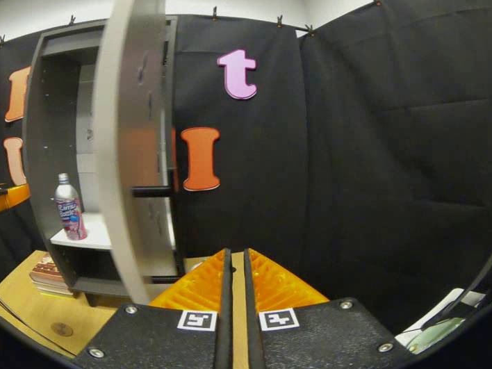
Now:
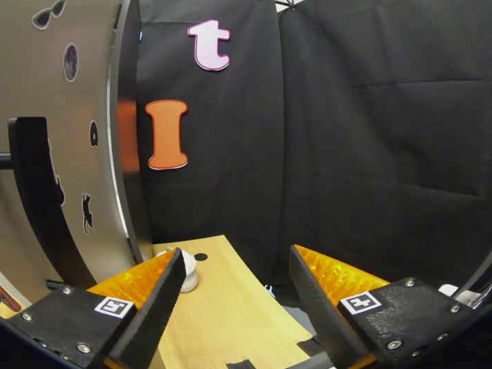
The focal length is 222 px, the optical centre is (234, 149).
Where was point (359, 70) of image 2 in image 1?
[375, 95]
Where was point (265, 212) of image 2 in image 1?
[289, 229]
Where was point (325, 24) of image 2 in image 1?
[343, 50]
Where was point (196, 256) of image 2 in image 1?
hidden
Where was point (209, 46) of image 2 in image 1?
[238, 75]
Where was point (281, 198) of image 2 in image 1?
[304, 216]
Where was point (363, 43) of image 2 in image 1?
[378, 69]
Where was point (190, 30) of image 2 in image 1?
[220, 60]
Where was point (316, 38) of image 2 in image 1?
[335, 65]
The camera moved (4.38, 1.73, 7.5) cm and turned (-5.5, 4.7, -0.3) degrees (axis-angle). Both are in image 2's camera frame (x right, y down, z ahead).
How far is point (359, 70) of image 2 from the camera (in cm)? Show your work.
Match in image 1: (375, 95)
Lens distortion: too large to triangulate
Depth by eye: about 66.4 cm
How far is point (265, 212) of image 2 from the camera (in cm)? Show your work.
Match in image 1: (289, 229)
Lens distortion: too large to triangulate
Depth by eye: about 102.6 cm
